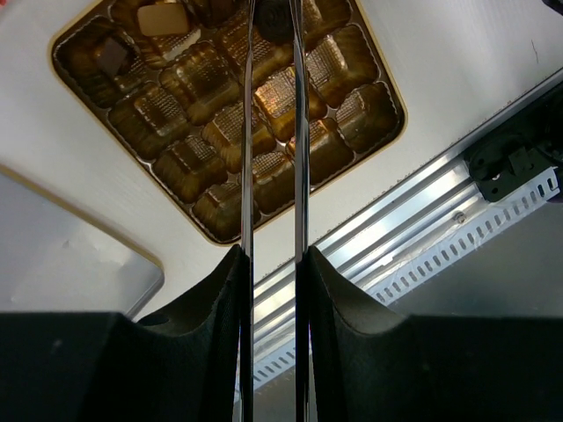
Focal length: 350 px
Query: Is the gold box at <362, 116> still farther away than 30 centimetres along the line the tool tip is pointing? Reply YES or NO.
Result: NO
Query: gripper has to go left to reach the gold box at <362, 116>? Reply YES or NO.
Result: NO
